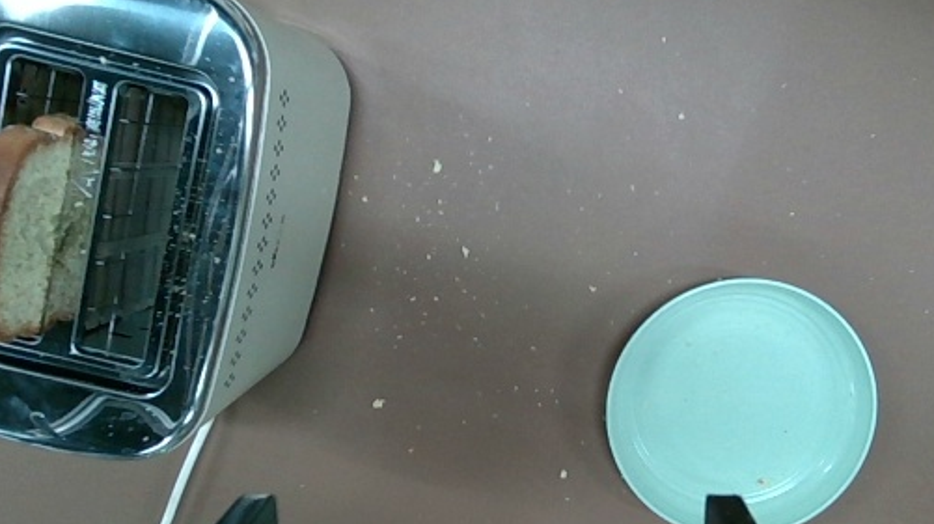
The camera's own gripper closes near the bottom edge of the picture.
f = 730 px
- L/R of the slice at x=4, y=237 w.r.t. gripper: left
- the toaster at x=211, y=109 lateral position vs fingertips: left by 0.15 meters
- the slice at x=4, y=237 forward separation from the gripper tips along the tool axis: 0.15 meters
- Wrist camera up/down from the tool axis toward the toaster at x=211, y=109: up
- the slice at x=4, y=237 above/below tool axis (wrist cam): up by 0.05 meters
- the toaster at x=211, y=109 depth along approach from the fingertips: 0.19 meters
